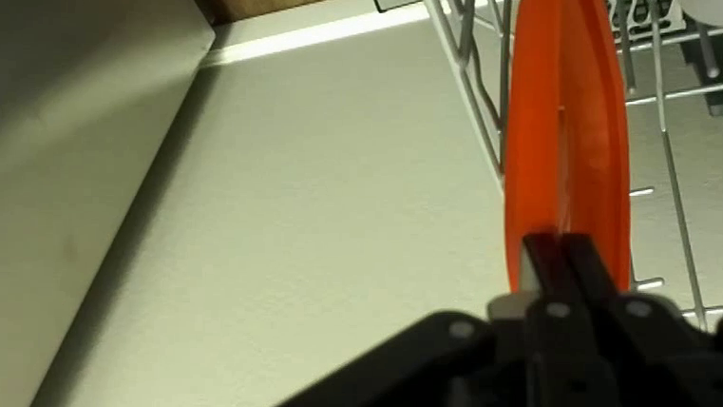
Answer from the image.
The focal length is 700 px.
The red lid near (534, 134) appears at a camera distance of 0.174 m.
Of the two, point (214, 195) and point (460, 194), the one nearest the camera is point (460, 194).
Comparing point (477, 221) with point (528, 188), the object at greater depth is point (477, 221).
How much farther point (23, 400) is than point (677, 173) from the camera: 0.217 m.
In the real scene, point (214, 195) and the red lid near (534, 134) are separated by 0.668 m, point to point.
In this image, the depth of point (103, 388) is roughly 0.679 m.
